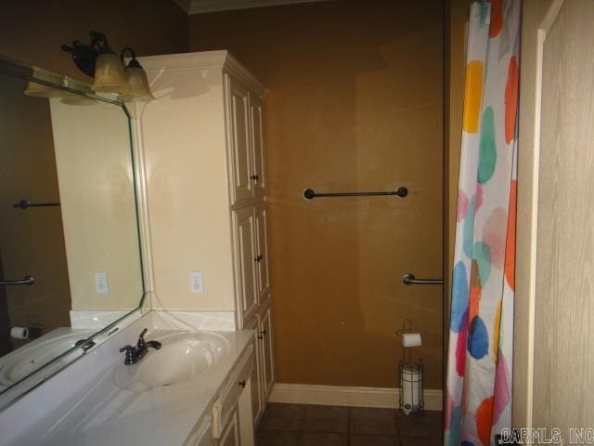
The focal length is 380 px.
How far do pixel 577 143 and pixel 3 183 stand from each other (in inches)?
55.8

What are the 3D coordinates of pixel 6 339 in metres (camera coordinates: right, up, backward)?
(-0.87, -0.35, -1.14)

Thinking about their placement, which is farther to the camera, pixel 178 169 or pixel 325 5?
pixel 325 5

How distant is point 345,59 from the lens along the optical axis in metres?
2.38

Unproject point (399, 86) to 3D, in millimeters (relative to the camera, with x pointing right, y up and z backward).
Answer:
(630, 835, -2346)

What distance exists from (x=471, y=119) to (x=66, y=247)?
4.93 feet

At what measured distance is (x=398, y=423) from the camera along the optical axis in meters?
2.44

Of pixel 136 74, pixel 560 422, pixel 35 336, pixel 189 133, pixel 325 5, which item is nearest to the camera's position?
pixel 560 422

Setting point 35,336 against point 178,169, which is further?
point 178,169

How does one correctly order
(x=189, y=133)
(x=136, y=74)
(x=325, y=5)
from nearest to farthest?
(x=136, y=74)
(x=189, y=133)
(x=325, y=5)

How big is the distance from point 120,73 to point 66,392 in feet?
3.83

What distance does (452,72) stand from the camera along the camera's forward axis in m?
1.59

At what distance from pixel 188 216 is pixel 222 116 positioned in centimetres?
51

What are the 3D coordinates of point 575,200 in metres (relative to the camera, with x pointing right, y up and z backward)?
(0.39, 0.03, -0.54)

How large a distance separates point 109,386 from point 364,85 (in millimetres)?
2073

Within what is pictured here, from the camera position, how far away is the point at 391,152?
7.88 feet

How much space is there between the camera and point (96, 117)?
1.65m

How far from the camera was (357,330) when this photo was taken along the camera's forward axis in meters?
2.59

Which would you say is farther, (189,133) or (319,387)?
(319,387)

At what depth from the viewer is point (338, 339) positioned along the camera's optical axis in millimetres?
2619

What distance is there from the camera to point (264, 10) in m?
2.42

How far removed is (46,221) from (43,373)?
0.51 m

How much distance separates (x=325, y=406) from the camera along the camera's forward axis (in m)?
2.64
